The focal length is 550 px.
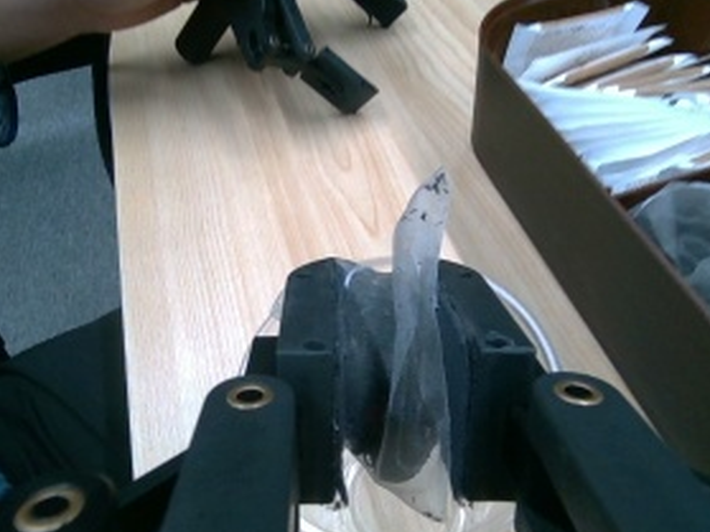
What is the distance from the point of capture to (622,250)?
0.189 metres

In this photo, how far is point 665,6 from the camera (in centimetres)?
29.4

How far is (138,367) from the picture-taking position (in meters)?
0.235

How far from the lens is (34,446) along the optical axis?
28.9cm

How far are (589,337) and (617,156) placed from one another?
7.1 centimetres

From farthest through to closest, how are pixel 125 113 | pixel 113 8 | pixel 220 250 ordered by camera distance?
pixel 125 113
pixel 113 8
pixel 220 250

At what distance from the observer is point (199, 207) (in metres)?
0.291

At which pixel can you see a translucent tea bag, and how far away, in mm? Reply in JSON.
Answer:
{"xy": [413, 342], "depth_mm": 86}

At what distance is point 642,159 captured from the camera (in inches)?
8.27

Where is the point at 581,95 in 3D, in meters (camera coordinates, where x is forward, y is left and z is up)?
(0.237, -0.095, 0.072)

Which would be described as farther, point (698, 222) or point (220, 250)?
point (220, 250)

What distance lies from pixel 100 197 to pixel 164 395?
1.166m

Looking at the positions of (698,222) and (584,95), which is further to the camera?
(584,95)

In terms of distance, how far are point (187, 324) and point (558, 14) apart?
0.771 ft

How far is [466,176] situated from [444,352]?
0.214 metres

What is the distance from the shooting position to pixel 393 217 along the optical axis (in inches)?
10.81

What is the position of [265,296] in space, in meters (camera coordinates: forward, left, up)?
(0.252, 0.041, -0.014)

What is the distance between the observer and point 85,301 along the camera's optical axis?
1.077 meters
